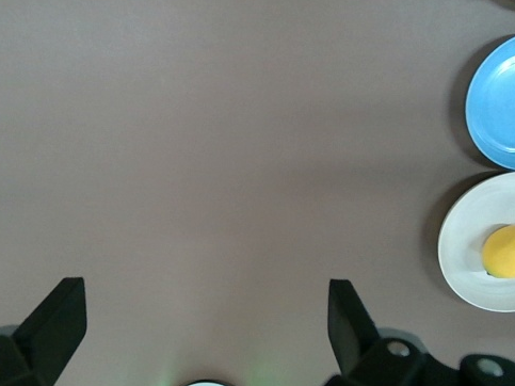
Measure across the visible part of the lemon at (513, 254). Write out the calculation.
Real size ≈ 7.5 cm
Edges: (513, 225), (513, 277)
Size in pixels = 277 − 225 = 52 px
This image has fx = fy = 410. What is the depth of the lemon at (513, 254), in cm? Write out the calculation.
Depth = focal length × real size / size in pixels = 410 × 7.5 / 52 = 59.1 cm
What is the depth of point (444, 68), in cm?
58.7
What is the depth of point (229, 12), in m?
0.579
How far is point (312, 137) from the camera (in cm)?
61.2
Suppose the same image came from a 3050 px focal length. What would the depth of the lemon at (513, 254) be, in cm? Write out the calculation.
Depth = focal length × real size / size in pixels = 3050 × 7.5 / 52 = 439.9 cm
